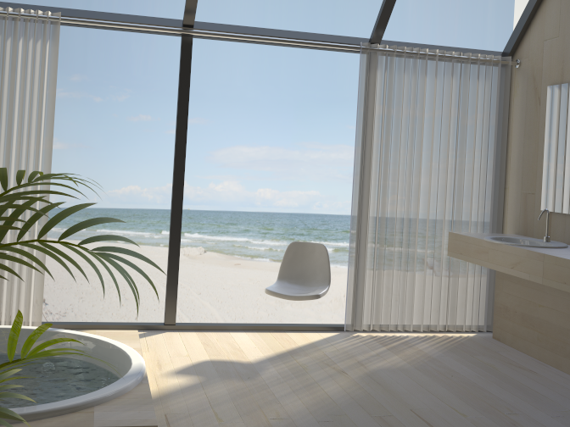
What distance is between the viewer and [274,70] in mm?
15495

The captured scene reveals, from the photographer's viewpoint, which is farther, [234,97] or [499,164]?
[234,97]

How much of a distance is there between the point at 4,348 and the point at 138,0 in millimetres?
11795

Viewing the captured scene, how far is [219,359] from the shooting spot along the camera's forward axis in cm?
460

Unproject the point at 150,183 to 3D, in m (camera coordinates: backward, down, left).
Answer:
(-15.29, -0.62, 2.74)

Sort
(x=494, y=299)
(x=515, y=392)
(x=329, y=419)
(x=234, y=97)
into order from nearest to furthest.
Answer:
(x=329, y=419), (x=515, y=392), (x=494, y=299), (x=234, y=97)

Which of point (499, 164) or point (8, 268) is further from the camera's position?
point (499, 164)

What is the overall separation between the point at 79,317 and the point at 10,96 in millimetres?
10946

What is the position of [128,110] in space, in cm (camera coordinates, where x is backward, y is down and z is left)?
(-1506, -209, 317)

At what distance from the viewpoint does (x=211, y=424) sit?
3.49 metres

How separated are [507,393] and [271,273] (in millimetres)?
11620

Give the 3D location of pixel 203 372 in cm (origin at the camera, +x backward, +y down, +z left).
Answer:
(-431, 89, 46)

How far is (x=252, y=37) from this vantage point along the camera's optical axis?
510 cm

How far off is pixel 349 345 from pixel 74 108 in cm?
1102

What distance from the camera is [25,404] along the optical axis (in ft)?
11.6

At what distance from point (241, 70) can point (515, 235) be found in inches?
423

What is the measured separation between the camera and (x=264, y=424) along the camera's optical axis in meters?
3.54

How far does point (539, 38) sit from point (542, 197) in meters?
1.15

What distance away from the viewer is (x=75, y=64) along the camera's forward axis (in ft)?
48.1

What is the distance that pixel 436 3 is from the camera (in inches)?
605

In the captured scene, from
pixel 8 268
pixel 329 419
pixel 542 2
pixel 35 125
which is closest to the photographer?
pixel 8 268

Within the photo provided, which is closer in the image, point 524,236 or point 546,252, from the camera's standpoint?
point 546,252

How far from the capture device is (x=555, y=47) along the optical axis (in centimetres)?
517
